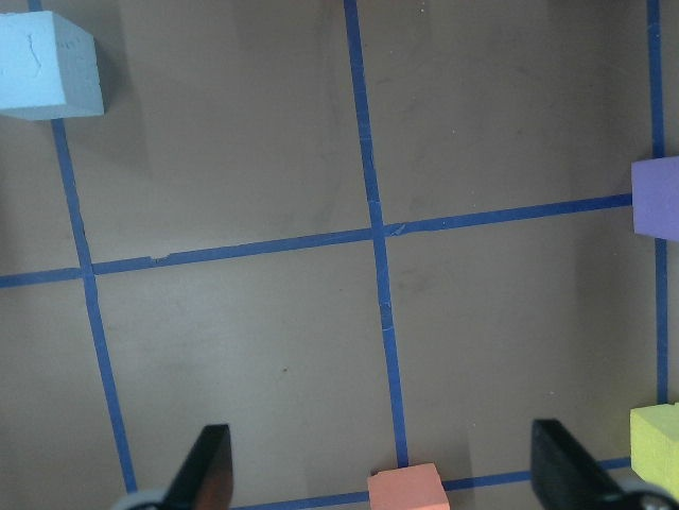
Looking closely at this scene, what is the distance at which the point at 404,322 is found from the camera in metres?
0.423

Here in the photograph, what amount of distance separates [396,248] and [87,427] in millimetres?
313

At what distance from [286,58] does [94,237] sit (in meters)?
0.214

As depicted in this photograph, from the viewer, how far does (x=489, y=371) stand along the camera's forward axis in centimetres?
43.1

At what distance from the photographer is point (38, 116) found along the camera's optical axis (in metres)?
0.371

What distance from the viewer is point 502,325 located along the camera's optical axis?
425mm

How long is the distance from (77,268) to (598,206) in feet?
1.432

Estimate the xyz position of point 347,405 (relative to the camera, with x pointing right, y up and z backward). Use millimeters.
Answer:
(5, -132, -434)

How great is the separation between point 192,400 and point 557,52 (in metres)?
0.418

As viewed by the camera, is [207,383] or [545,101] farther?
[207,383]

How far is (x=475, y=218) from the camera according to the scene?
1.345 feet

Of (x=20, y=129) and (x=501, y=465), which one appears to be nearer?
(x=20, y=129)

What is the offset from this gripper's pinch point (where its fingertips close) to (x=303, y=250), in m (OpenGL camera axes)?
(-0.043, 0.062, -0.252)

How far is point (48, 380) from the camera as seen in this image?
0.426 metres

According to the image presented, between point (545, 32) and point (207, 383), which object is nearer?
point (545, 32)

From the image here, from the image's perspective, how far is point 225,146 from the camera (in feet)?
1.304

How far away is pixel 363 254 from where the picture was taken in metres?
0.413

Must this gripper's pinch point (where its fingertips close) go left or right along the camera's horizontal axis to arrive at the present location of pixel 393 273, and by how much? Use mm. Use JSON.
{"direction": "right", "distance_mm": 32}

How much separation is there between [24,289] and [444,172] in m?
0.363

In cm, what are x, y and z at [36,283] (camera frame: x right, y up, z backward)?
(-25.5, -2.4, -41.2)

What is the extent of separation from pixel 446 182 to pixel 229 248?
187mm

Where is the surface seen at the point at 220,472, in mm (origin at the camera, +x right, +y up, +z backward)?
(-33, -58, -132)

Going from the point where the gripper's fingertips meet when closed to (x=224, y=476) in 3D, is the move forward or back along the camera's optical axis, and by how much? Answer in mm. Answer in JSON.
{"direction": "back", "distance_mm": 22}

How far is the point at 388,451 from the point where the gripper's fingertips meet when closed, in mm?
306

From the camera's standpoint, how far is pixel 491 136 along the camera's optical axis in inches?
15.73
